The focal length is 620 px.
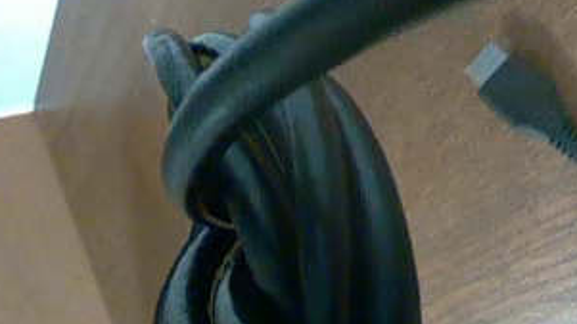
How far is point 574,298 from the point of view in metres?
0.23

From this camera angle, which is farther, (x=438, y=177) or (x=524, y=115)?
(x=438, y=177)

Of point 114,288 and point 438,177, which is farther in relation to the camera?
point 114,288

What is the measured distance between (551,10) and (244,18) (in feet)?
0.69

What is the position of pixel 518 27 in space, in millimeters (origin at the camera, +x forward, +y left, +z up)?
(223, -85, 50)

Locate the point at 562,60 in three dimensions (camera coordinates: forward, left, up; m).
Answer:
(0.210, -0.097, 0.036)

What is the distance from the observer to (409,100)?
0.919 feet

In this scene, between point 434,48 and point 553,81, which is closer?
point 553,81

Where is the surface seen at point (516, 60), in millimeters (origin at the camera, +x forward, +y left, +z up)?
(227, -86, 38)

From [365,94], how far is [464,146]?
65 millimetres

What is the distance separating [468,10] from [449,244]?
10.6cm

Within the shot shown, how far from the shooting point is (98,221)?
0.78 metres

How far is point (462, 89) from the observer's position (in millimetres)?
252

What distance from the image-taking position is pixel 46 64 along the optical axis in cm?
79.2

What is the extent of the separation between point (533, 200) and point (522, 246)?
0.02m

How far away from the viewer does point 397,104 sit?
288 millimetres

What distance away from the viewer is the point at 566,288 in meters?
0.23

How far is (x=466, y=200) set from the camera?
0.27 m

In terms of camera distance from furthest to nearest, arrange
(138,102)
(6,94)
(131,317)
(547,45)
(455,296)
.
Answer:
(6,94) → (131,317) → (138,102) → (455,296) → (547,45)

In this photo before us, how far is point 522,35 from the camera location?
0.728 ft

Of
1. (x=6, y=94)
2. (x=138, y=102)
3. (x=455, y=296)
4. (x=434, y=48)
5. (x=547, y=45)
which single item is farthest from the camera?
(x=6, y=94)

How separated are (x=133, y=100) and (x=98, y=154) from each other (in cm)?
15.5

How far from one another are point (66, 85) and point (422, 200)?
1.845ft
